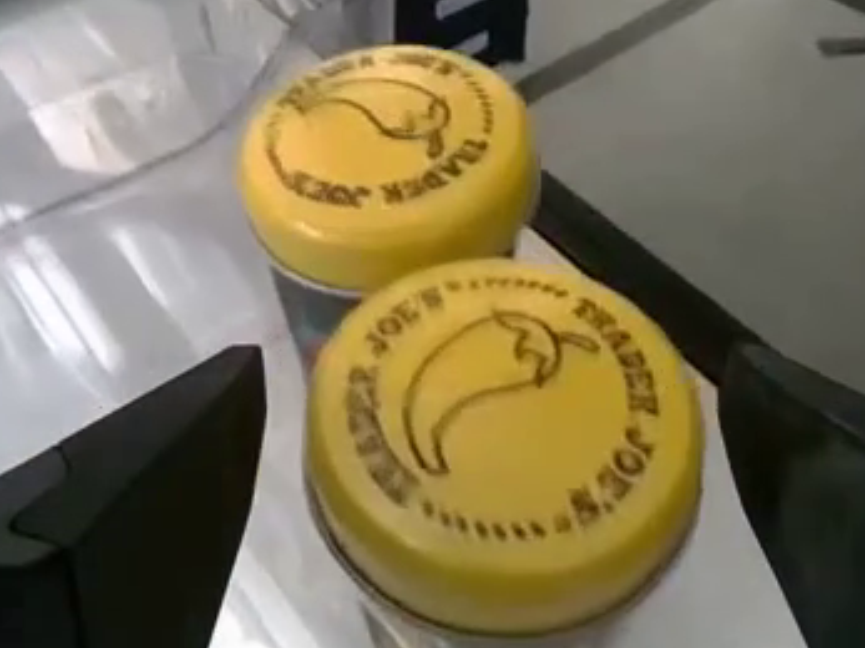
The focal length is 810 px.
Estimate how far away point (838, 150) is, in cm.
142.8
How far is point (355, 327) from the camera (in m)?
0.103
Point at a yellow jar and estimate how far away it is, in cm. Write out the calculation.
Position in the image: (507, 427)
Opposite edges: (307, 473), (699, 473)
Size in pixels = 699 - 307 = 392 px
Physical size ≈ 4.4 cm
Depth = focal length · physical size / size in pixels = 810 · 4.4 / 392 = 9.1 cm
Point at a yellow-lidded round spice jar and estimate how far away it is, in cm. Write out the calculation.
Position in the image: (390, 173)
Opposite edges: (262, 241), (520, 101)
Size in pixels = √((520 - 262)² + (241 - 101)²) = 294 px
Physical size ≈ 5.2 cm
Depth = focal length · physical size / size in pixels = 810 · 5.2 / 294 = 14.3 cm
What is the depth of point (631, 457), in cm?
8.8
